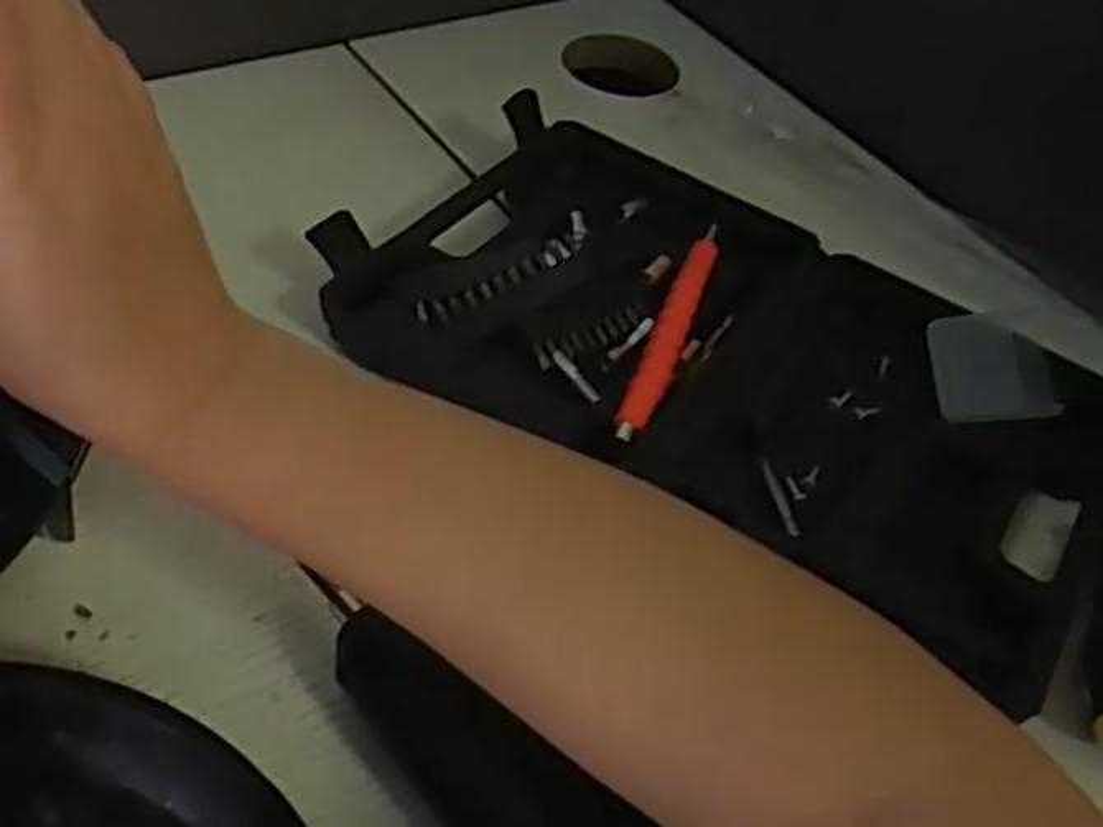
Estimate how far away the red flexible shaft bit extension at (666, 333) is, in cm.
50.1
